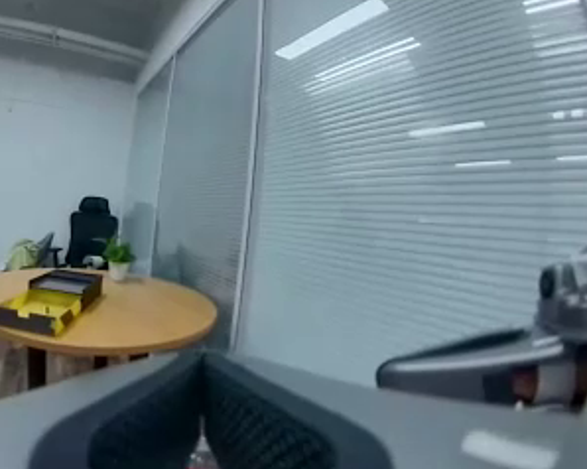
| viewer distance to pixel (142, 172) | 7.4 ft. |
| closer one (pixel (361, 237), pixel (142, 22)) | Pixel (361, 237). |
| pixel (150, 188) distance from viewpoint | 6.8 ft. |
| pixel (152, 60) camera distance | 7.7 ft. |
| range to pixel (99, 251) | 8.3 ft. |
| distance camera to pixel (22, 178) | 6.8 ft. |
